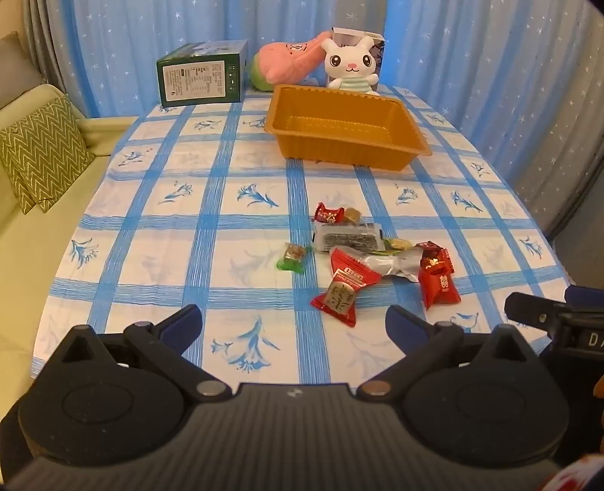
For this image, determine the depth of the spot at pixel (530, 193). (in m) Leave out the unit. Answer: 1.000
For this image, determine the depth of the spot at pixel (484, 319). (in m) Leave out the unit. Answer: 0.283
For this image, determine the depth of the spot at pixel (245, 342). (in m) Leave out the unit. Answer: 0.262
For this image, determine the depth of the spot at pixel (157, 148). (in m) Leave out the unit. Answer: 0.477
For this image, determine the depth of the spot at pixel (308, 440). (in m) Leave out the unit. Answer: 0.044
